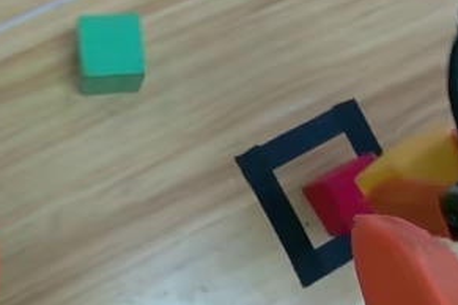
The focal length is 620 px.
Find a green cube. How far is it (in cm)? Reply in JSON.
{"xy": [109, 52], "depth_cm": 39.2}
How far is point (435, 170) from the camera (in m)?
0.315
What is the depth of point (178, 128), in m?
0.434
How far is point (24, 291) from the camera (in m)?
0.408
